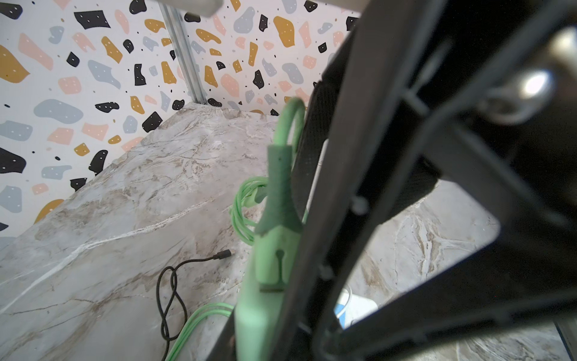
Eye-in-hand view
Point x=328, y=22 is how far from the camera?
17 in.
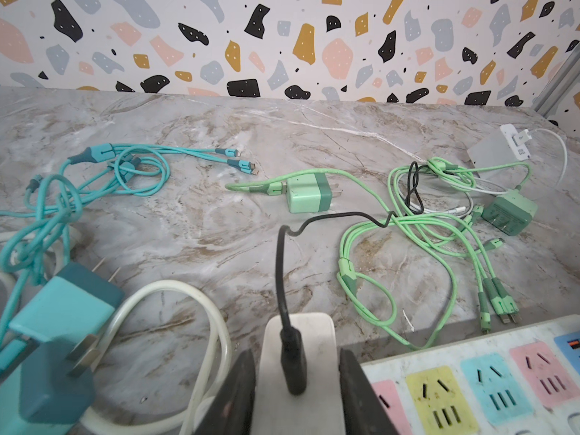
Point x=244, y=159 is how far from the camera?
13 in.
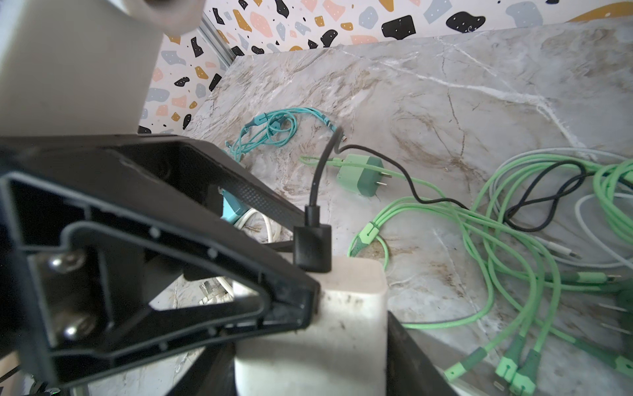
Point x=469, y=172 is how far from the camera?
9 in.
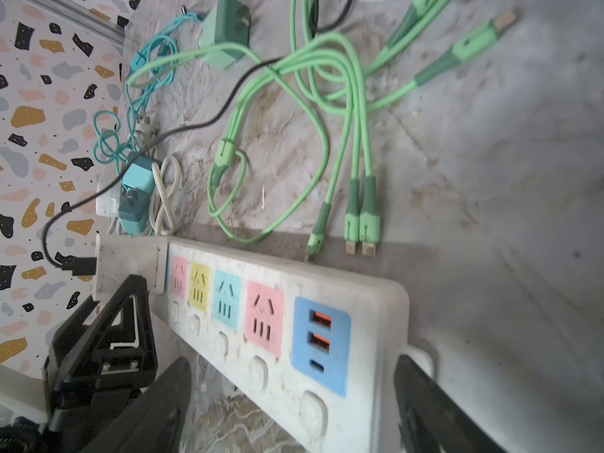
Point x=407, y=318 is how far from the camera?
5 in.
